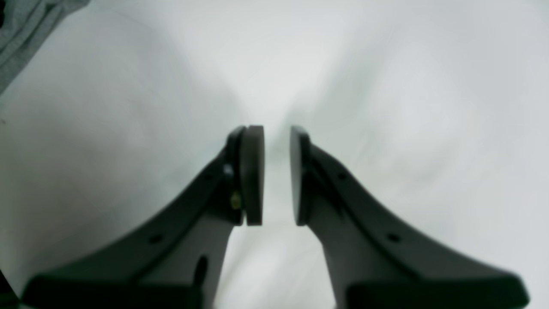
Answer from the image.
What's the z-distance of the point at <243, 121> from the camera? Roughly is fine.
23 centimetres, roughly.
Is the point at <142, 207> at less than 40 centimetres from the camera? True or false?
true
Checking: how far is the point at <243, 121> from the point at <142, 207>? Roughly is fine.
It's about 12 centimetres.
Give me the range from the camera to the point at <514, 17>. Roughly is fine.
The camera is 25 centimetres from the point at <514, 17>.
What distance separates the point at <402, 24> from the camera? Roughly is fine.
Around 25 centimetres.
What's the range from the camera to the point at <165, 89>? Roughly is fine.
Around 24 centimetres.
